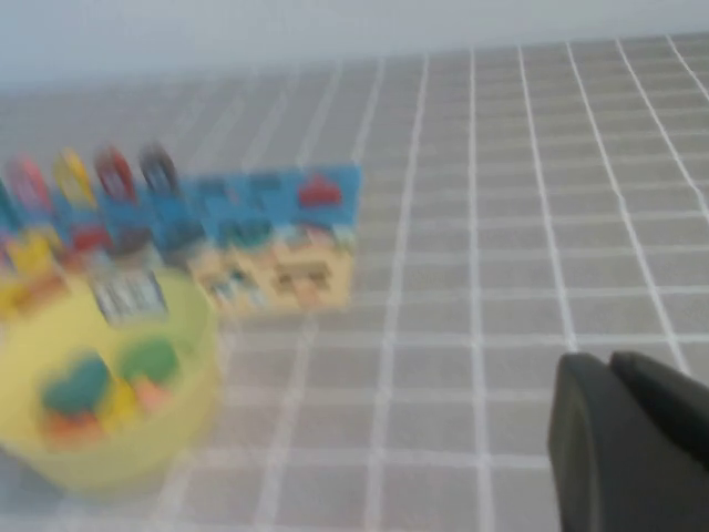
### The spot at (180,466) — depth, in inches?
Depth: 12.9 inches.

### the depth at the spot at (641,57), in inches?
It's about 24.9 inches away.

### does the camera sit more than 8 inches from the spot at (550,371)
True or false?
true

### the depth at the spot at (140,208), in inches?
The depth is 21.1 inches.

### Depth reading at the spot at (23,356), in inches?
About 14.2 inches.

### Work out how far the spot at (334,290) is from the camera's viewpoint. I need it in inches.
16.1 inches from the camera.

